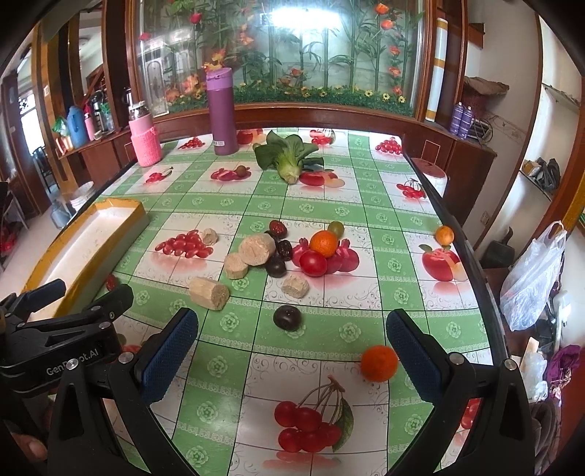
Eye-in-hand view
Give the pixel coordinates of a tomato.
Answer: (313,263)
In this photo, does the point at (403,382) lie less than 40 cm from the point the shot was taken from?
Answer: Yes.
